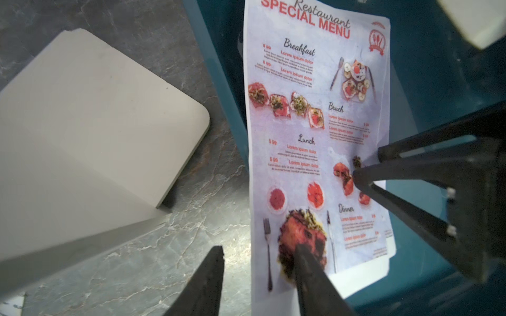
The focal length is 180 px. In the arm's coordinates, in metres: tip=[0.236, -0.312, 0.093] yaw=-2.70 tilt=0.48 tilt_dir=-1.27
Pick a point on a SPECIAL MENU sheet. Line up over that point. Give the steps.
SPECIAL MENU sheet: at (314, 109)
Going straight down, the gripper lands at: (255, 256)
Offset right in the image: about 0.054 m
Offset up in the image: about 0.088 m
Image right, in the arm's axes = (cos(yaw), sin(yaw)) = (cos(-2.70), sin(-2.70)) = (-0.904, -0.427)
Image up, in the arm's axes = (-sin(yaw), cos(yaw)) = (0.427, -0.904)
Move = offset right * image right + offset up * image up = 0.054 * (-0.904, -0.427) + 0.088 * (0.427, -0.904) = (-0.011, -0.103) m
Goal = tip + move = (0.236, -0.312) + (-0.011, -0.103) = (0.225, -0.415) m
Length of the move = sqrt((-0.011)^2 + (-0.103)^2) = 0.104 m
Lined up before the move (within 0.02 m)? 0.104 >= 0.02, so no
